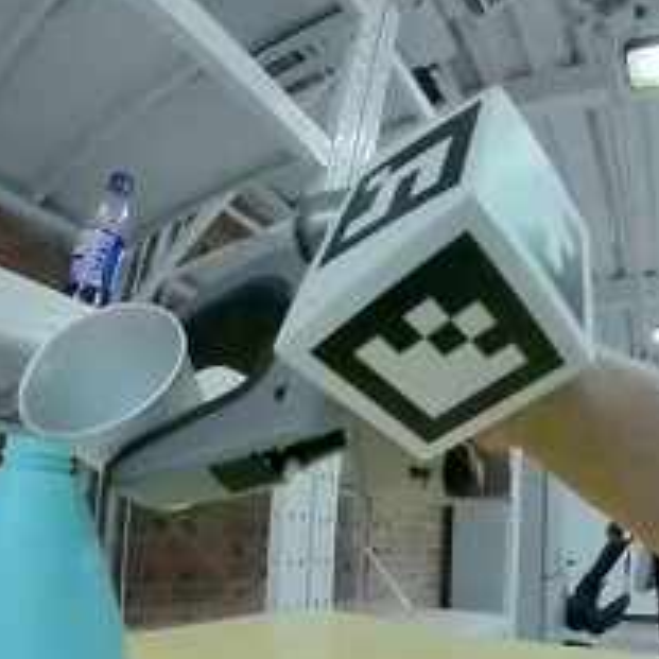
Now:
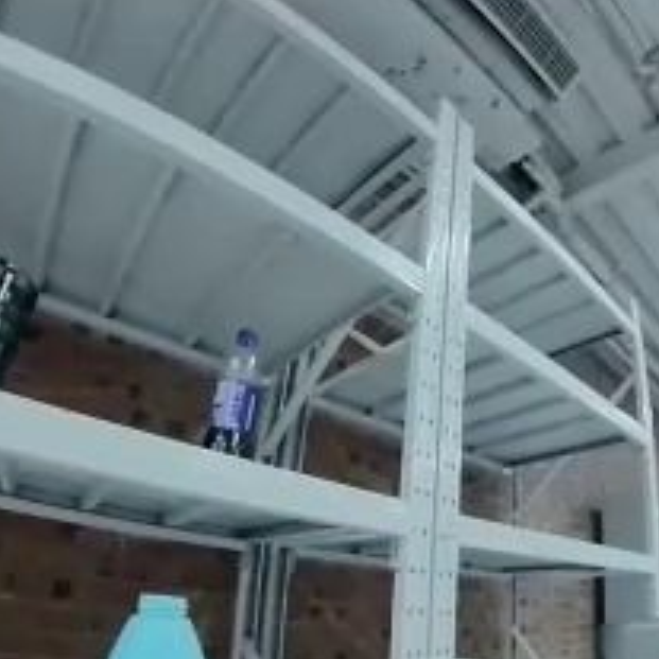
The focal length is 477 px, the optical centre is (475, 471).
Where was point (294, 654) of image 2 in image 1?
[137, 571]
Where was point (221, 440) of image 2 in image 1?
[81, 297]
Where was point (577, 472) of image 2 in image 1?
hidden
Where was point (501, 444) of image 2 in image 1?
hidden
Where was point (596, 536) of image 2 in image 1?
hidden
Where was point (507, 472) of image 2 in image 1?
hidden
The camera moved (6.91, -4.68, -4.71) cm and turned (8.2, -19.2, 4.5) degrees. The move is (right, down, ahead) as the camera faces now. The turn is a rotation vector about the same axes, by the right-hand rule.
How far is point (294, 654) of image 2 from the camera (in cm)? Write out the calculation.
In image 1: (137, 571)
Lens distortion: too large to triangulate
Depth by eye: about 117.6 cm
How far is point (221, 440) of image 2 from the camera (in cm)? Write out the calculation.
In image 1: (81, 297)
Lens distortion: too large to triangulate
Depth by eye: about 62.2 cm
